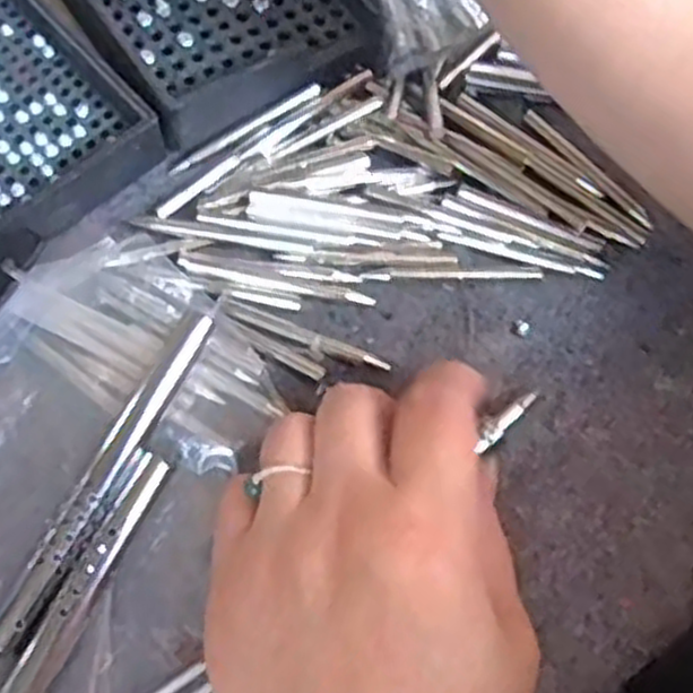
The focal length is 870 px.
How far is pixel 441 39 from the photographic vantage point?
0.32m

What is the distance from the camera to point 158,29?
0.31m

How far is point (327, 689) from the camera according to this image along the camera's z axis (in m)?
0.21

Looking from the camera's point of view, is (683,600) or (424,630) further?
(683,600)

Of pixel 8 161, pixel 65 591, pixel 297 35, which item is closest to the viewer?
pixel 65 591

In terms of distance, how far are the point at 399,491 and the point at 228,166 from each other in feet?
0.48

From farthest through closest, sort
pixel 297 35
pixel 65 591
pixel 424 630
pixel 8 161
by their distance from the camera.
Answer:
pixel 297 35
pixel 8 161
pixel 65 591
pixel 424 630

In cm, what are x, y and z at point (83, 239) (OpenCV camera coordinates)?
(-8.9, -3.6, 29.0)

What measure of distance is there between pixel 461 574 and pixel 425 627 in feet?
0.05

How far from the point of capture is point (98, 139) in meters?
0.29

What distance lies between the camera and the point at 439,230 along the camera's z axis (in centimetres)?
30.1

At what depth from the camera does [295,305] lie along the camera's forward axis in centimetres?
28.9

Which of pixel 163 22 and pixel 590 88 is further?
pixel 163 22

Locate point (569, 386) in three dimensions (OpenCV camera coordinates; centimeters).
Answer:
(7.3, 1.3, 29.1)

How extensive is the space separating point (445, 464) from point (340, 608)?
0.04 m

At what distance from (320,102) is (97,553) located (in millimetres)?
178

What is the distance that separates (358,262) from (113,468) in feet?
0.34

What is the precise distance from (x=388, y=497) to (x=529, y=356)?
10.0 centimetres

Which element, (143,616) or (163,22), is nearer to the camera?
(143,616)

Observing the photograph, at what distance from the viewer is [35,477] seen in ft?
0.86

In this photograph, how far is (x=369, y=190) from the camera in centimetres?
30.3

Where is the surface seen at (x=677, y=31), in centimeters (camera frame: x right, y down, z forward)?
(8.4, -8.1, 22.8)

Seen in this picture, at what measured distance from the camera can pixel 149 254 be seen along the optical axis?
289 mm
